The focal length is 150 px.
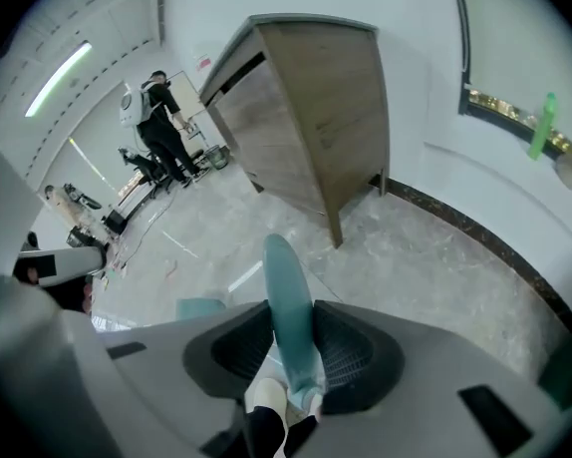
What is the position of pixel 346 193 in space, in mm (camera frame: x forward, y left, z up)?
(515, -219, 132)

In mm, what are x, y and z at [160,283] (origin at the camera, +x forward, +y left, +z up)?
(957, 993, -430)

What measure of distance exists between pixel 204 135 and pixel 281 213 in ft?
5.84

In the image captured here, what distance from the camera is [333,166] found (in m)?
0.42

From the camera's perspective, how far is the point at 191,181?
2147mm

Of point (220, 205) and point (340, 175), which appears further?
point (220, 205)

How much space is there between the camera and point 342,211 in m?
0.78

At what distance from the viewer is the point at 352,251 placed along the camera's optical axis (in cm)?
62.7

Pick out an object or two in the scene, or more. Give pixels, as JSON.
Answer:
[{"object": "teal grip", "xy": [285, 300]}, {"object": "pan", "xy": [200, 306]}]

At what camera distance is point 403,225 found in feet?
1.98

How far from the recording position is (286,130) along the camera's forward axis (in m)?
0.33

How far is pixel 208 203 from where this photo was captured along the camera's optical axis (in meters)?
1.41

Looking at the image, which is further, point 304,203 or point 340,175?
point 304,203

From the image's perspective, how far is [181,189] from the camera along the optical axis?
84.40 inches

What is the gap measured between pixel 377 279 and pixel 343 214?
381mm

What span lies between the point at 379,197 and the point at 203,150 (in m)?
2.93

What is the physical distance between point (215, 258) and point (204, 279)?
14.5 centimetres
